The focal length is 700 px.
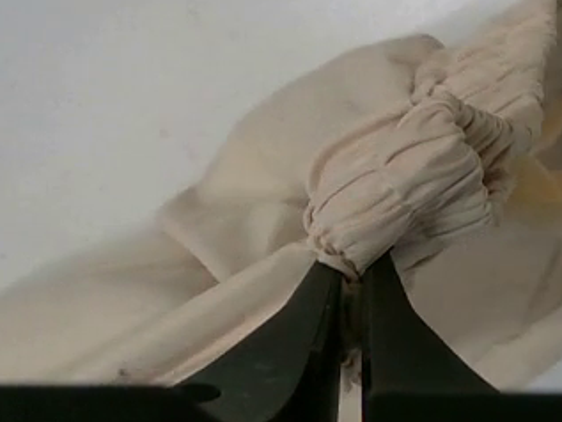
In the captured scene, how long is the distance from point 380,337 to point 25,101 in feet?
1.363

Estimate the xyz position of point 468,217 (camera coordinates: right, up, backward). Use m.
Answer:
(0.040, -0.001, -0.144)

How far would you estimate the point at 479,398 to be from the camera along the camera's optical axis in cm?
3.2

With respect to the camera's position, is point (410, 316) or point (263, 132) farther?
point (263, 132)

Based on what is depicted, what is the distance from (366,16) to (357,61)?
22 millimetres

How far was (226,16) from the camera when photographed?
1.209 ft

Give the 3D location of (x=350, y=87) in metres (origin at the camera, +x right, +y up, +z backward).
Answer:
(0.033, 0.059, -0.327)

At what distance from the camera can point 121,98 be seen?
0.421 metres

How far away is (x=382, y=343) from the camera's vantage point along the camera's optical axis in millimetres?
91

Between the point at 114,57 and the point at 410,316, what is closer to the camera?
the point at 410,316

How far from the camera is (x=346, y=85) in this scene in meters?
0.330

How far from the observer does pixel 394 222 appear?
0.135 meters

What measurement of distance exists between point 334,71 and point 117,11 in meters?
0.139

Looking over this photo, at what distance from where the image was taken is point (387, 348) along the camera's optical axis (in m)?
0.089

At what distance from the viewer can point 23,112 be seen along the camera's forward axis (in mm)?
465

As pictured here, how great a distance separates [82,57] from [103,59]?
16 mm

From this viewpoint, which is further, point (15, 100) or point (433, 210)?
point (15, 100)
